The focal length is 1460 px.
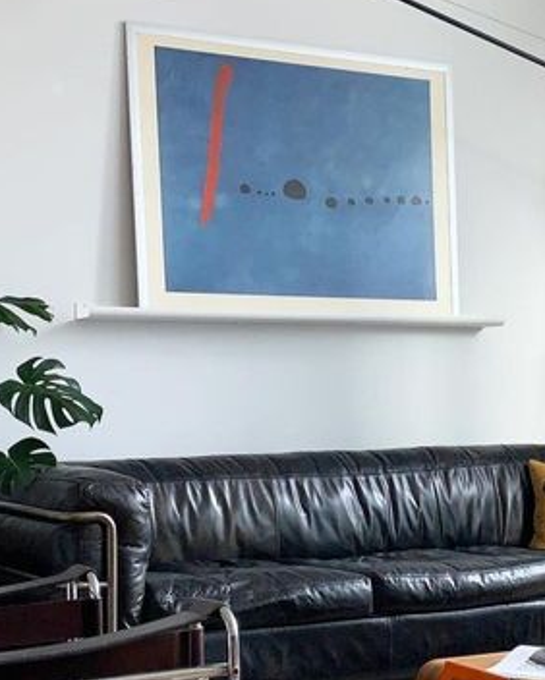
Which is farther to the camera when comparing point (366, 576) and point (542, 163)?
point (542, 163)

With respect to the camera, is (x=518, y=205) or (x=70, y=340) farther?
(x=518, y=205)

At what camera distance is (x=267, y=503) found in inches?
188

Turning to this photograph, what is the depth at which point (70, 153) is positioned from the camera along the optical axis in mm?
4933

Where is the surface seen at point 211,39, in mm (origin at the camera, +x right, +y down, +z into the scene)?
(-209, -1037, 5153)

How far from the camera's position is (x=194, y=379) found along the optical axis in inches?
201

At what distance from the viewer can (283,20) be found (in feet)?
17.5

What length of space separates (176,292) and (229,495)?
74cm

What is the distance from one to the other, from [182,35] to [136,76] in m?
0.23

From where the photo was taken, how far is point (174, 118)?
5060 millimetres

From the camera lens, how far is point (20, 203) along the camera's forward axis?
4.84 m

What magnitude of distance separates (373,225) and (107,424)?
124 centimetres

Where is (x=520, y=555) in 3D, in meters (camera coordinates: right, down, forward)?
(0.80, 0.69, 4.64)

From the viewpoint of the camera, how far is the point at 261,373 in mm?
5241

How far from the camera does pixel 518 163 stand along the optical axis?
5823 millimetres

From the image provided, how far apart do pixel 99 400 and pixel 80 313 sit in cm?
31

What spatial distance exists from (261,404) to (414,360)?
671 mm

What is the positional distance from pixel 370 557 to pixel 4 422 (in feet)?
4.14

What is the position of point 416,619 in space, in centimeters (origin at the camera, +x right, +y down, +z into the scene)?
(42, 82, 425)

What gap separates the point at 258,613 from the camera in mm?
4002

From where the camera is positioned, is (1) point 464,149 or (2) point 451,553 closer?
(2) point 451,553
